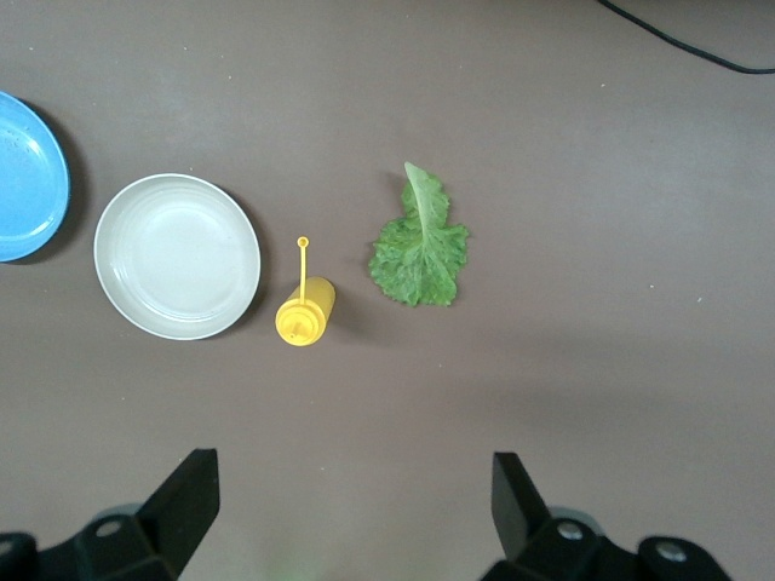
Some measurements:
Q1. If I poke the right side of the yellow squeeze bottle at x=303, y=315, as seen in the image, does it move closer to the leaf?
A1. No.

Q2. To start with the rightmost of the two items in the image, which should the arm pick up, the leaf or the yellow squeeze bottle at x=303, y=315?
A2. The leaf.

